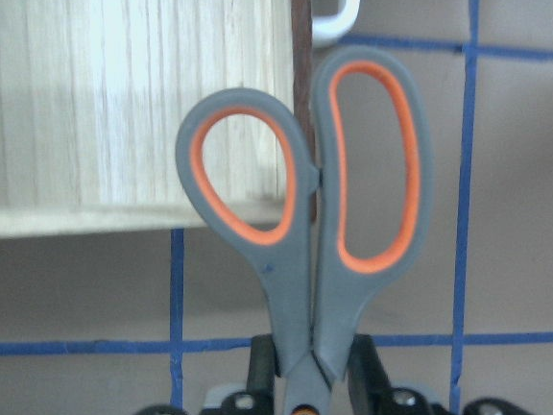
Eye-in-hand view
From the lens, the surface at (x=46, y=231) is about 20.2 centimetres away.
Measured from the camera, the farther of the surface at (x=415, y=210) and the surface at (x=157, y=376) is the surface at (x=157, y=376).
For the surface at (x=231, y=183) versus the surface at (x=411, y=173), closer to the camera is the surface at (x=411, y=173).
